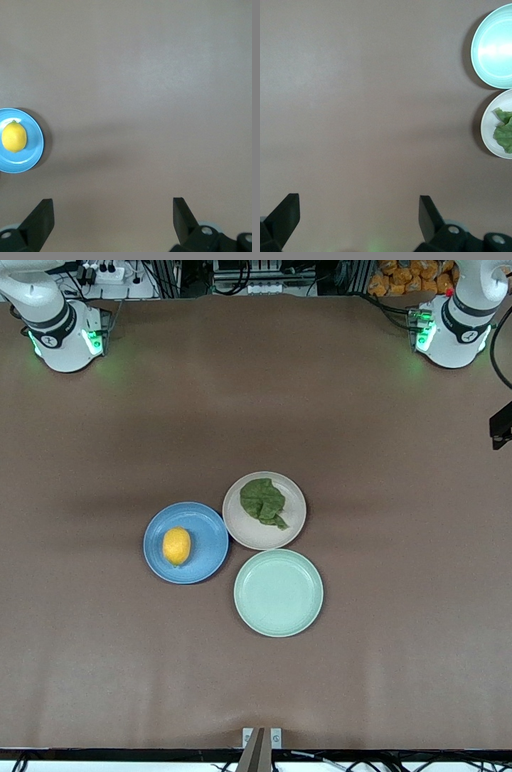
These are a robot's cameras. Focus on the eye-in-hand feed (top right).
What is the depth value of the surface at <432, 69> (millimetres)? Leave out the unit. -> 548
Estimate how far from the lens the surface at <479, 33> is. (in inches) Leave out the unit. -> 20.5
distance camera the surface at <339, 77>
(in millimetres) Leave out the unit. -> 538
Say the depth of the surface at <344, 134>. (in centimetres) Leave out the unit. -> 57.4
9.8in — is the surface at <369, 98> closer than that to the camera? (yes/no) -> no
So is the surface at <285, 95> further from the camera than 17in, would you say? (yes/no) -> yes
